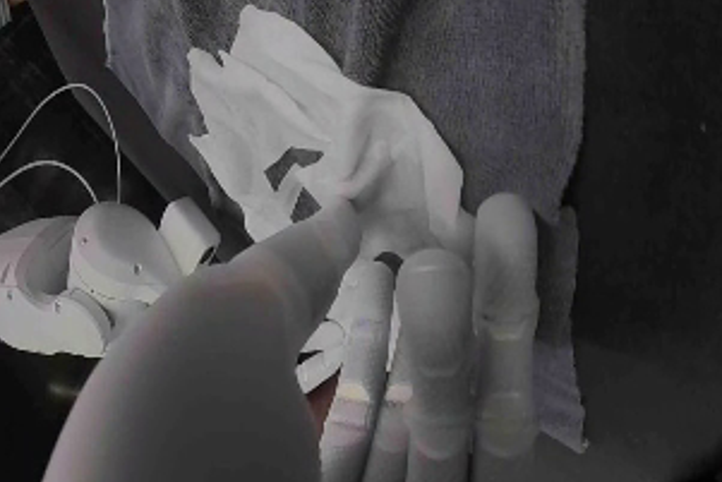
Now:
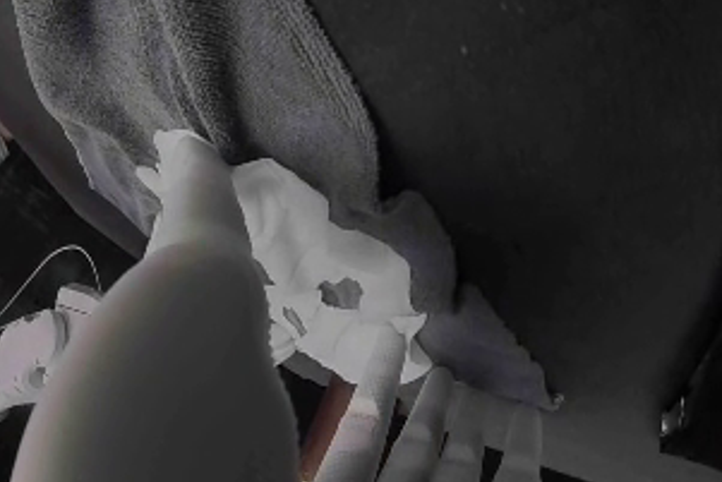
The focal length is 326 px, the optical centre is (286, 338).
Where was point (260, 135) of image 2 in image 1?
[413, 61]
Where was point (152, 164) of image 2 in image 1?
[214, 50]
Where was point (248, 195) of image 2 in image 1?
[357, 125]
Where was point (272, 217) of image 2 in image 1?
[373, 163]
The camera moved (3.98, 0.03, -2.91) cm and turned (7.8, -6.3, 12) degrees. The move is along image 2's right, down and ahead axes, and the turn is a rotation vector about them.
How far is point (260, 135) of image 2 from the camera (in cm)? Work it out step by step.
In image 1: (413, 61)
Lens distortion: too large to triangulate
Estimated depth ≈ 10.2 cm
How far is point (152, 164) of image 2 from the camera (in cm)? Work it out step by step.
In image 1: (214, 50)
Lens distortion: too large to triangulate
Estimated depth ≈ 16.2 cm
